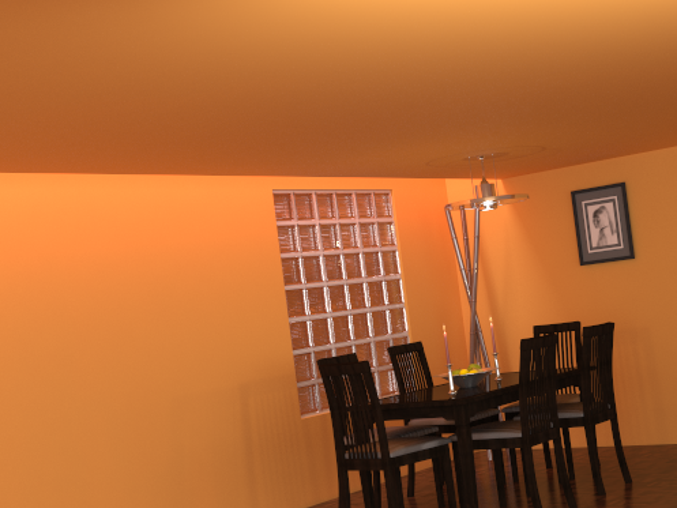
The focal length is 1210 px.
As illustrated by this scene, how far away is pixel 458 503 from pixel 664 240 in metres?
2.08

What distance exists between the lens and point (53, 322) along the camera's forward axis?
5367 millimetres

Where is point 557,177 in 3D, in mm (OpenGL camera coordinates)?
(1342, 467, -7329)

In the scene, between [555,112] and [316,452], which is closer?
[555,112]

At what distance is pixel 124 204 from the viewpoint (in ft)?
18.9

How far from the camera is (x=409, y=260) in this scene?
744 centimetres

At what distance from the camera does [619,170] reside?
7068 mm

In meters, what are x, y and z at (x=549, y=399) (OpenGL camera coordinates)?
(0.96, -0.66, -5.42)

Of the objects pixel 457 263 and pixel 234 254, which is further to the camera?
pixel 457 263

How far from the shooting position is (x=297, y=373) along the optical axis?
21.5 ft

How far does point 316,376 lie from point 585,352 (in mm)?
1652

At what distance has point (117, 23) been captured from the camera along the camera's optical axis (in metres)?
2.71

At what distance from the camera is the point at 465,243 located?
7.57 m

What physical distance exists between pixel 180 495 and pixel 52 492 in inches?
28.8

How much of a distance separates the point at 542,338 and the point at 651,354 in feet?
6.42

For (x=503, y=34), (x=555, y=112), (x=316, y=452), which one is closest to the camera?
(x=503, y=34)

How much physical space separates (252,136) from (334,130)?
32 centimetres

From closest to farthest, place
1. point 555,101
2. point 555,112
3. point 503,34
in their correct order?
point 503,34 → point 555,101 → point 555,112

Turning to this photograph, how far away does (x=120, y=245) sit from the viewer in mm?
5709

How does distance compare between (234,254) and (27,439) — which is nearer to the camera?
(27,439)

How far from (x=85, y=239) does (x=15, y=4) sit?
10.3ft

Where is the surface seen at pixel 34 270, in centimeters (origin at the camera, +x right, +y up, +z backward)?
(-130, -7, -533)

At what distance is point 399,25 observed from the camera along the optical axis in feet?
9.92
